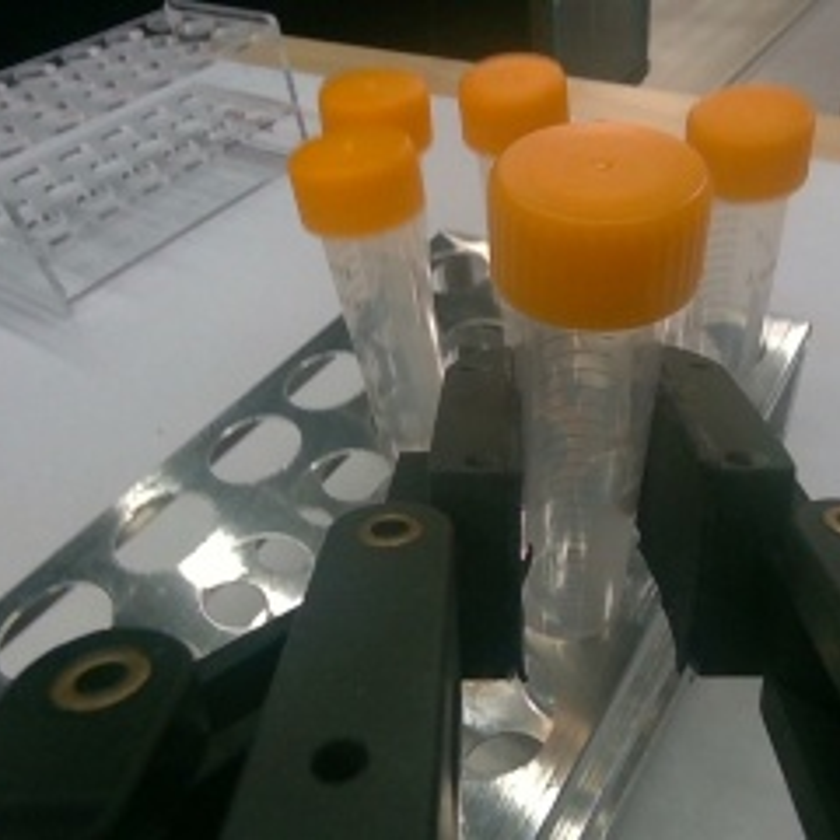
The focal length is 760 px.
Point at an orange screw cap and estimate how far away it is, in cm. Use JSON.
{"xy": [512, 85], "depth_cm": 14.0}
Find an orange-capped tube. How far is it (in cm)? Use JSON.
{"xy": [565, 222], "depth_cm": 6.3}
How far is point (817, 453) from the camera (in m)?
0.238
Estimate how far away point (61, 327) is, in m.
0.316
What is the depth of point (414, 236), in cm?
12.8
